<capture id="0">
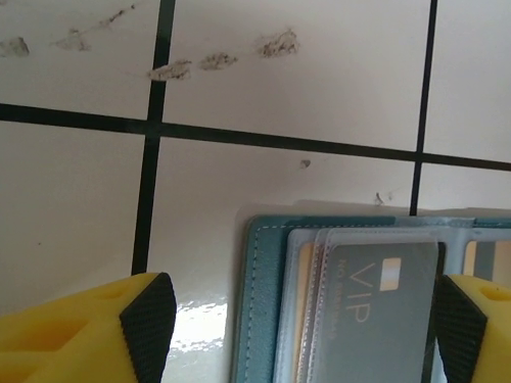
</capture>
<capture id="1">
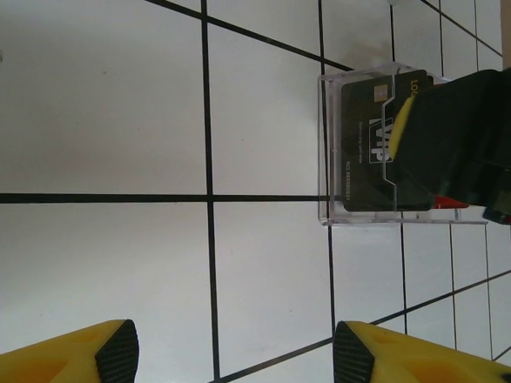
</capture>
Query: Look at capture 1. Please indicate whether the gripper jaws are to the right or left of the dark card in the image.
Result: Left.
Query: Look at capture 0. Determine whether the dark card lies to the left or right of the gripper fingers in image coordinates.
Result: Right.
